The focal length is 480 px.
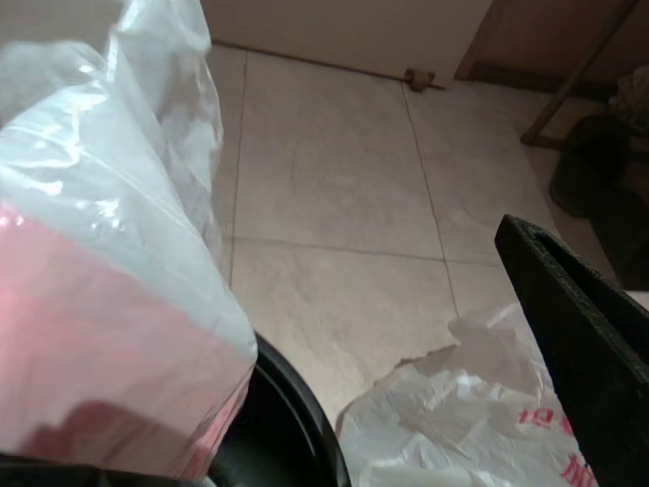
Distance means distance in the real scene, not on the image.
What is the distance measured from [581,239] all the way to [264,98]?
54.1 centimetres

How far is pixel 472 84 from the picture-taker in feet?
3.222

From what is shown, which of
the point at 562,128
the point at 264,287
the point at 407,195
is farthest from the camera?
the point at 562,128

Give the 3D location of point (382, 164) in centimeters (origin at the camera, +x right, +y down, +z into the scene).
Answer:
(8.7, -12.2, 76.4)

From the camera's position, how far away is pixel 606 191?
2.598ft

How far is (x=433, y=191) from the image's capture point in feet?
2.468

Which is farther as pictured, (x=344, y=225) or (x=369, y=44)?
(x=369, y=44)

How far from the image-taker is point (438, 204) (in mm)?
738

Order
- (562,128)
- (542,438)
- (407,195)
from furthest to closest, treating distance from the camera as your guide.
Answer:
(562,128), (407,195), (542,438)

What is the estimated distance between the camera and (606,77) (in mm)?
1001

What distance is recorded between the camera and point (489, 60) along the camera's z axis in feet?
3.182

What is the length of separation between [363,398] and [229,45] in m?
0.681

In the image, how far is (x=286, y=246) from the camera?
624 mm

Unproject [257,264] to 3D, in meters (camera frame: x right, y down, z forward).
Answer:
(-0.085, 0.027, 0.599)

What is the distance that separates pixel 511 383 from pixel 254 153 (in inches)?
19.49

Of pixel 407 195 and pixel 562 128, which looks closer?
pixel 407 195

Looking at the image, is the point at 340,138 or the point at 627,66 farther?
the point at 627,66

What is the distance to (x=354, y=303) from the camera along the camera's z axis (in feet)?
1.962

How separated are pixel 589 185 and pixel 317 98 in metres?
0.464

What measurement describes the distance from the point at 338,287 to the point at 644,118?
0.738 m

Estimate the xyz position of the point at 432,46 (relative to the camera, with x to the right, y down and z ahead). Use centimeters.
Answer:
(19.0, -35.2, 88.3)

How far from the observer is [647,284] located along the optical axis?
701mm

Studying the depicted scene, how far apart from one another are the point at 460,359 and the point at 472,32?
0.668 meters
